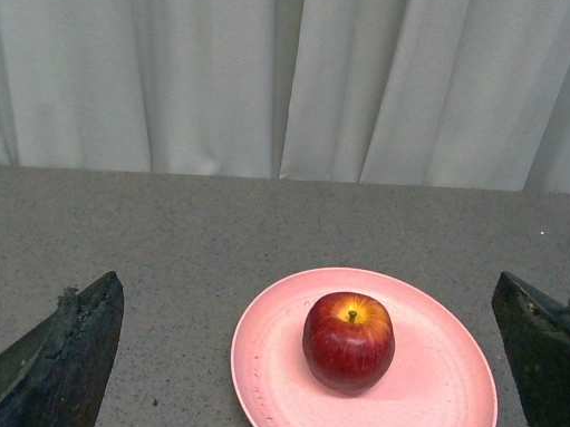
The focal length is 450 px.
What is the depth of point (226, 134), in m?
0.661
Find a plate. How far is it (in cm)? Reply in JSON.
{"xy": [441, 400], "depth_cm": 38.1}
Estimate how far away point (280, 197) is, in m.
0.652
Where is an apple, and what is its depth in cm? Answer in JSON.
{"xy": [348, 340], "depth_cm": 34.8}
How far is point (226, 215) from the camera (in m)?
0.608
